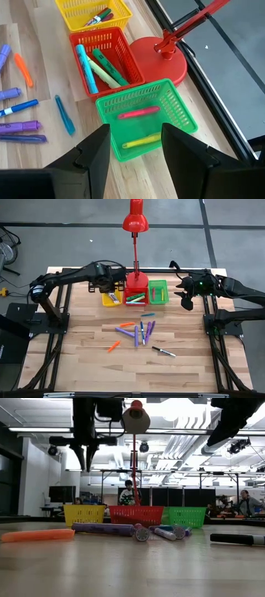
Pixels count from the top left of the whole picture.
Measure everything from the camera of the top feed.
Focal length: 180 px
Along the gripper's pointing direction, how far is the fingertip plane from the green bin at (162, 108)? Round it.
25cm
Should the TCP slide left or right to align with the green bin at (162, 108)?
right
